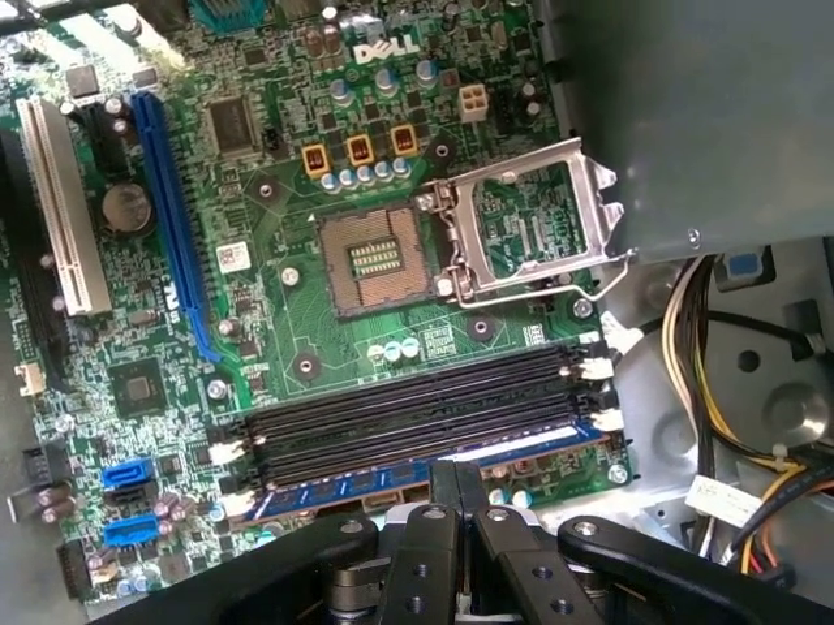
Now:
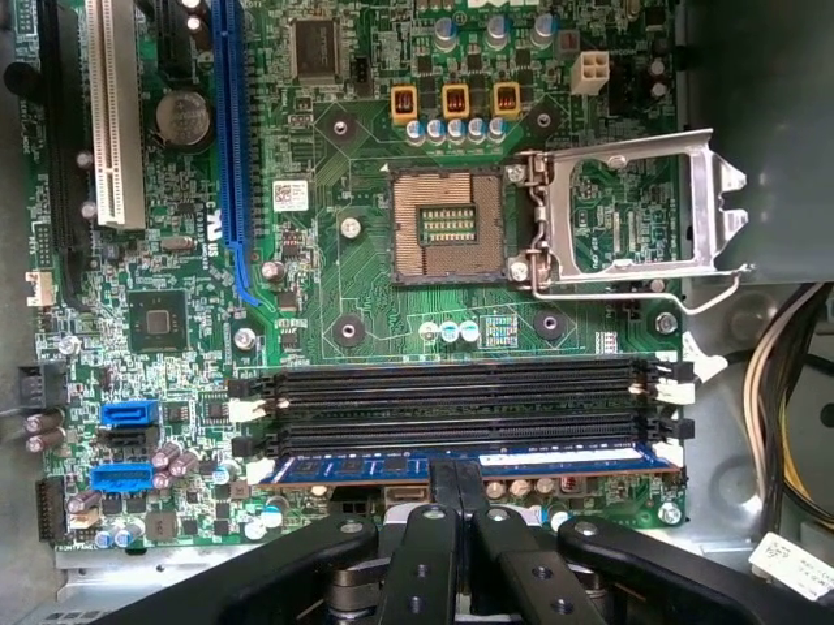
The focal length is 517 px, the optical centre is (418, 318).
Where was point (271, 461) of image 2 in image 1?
[255, 495]
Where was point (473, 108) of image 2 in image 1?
[378, 152]
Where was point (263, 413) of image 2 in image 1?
[242, 452]
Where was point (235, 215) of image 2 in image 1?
[186, 284]
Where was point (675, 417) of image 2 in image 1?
[605, 389]
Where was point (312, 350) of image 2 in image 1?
[277, 389]
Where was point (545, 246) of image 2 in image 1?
[461, 262]
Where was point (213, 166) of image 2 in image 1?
[161, 244]
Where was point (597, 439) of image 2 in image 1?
[541, 422]
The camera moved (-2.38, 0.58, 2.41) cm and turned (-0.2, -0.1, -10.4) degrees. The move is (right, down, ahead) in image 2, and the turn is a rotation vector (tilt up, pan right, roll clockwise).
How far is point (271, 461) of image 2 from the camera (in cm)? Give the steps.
In image 1: (255, 495)
Lens distortion: small
Corrected for the turn = (255, 495) rotated by (0.2, 0.1, 10.4) degrees = (227, 461)
Disparity in x = 227 − 271 = -44 px
Pixels from centre = 227 − 418 = -191 px
Depth = (focal length × move right − pixels from centre × move ahead) ÷ disparity = (517 × (-2.38) − (-191) × 2.41) ÷ (-44) = (-1230.46 − (-460.31)) ÷ (-44) = -770.15 ÷ (-44) = 17.5 cm
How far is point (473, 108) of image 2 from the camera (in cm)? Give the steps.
In image 1: (378, 152)
Lens distortion: small
Corrected for the turn = (378, 152) rotated by (0.2, 0.1, 10.4) degrees = (410, 146)
Disparity in x = 410 − 473 = -63 px
Pixels from centre = 410 − 418 = -8 px
Depth = (focal length × move right − pixels from centre × move ahead) ÷ disparity = (517 × (-2.38) − (-8) × 2.41) ÷ (-63) = (-1230.46 − (-19.28)) ÷ (-63) = -1211.18 ÷ (-63) = 19.2 cm
